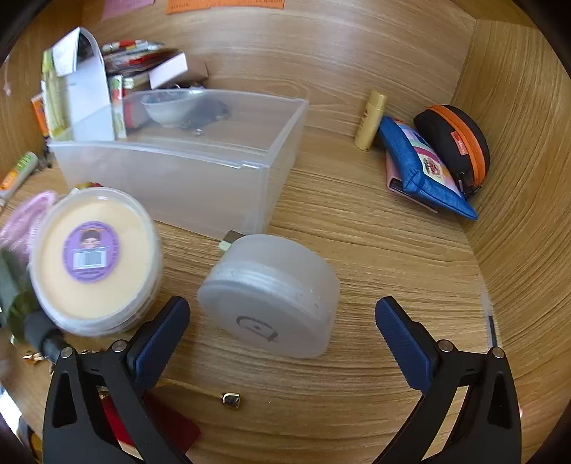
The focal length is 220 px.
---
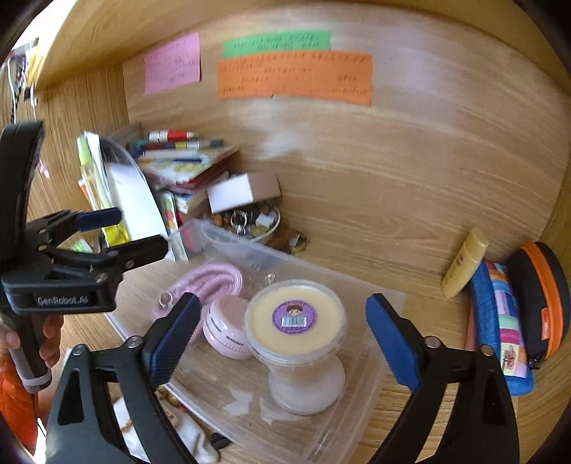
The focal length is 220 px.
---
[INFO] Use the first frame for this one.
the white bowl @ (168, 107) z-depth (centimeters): 24
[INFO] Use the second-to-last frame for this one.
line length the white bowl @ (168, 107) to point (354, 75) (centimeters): 29
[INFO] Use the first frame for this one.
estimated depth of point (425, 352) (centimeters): 6
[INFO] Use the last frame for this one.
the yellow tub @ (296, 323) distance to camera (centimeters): 13
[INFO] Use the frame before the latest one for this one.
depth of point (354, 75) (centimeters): 27
